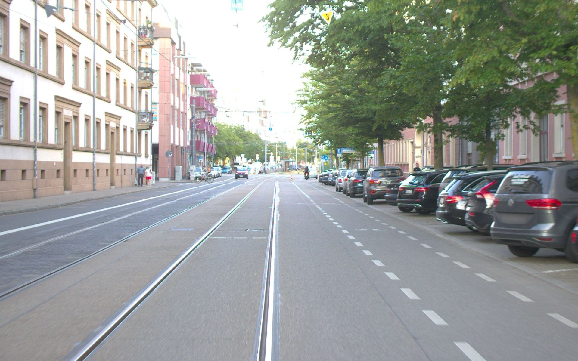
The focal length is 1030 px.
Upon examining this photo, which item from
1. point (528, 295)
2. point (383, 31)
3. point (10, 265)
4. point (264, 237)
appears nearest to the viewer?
point (528, 295)

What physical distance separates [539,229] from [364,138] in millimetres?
54574

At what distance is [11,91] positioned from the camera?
39.9 m

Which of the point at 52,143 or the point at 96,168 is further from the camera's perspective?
the point at 96,168

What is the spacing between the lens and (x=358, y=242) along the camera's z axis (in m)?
20.1

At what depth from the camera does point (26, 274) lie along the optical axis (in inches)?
543

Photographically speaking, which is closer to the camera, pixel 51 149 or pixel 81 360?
pixel 81 360

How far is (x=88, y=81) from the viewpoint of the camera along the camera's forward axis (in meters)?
55.3

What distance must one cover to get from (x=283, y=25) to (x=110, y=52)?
23.9 metres

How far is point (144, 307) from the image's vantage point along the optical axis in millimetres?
10749

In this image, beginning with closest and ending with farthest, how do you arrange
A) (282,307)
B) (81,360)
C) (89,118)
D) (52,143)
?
1. (81,360)
2. (282,307)
3. (52,143)
4. (89,118)

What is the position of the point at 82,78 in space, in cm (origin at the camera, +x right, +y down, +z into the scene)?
(-1089, -524, 5502)

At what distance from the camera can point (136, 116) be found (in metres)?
72.9

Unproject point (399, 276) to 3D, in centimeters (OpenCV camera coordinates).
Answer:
(156, 137, 1426)

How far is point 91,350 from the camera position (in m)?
8.28

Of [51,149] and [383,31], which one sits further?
[51,149]

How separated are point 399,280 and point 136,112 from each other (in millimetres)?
60465

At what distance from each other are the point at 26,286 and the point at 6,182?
27.6 metres

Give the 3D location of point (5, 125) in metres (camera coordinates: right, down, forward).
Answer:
(-10.65, -1.92, 38.96)

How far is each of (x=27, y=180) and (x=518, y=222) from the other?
96.1 feet

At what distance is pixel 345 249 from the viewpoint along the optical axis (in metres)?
18.5

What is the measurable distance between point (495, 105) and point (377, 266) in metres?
13.7

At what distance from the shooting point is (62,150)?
4888 centimetres
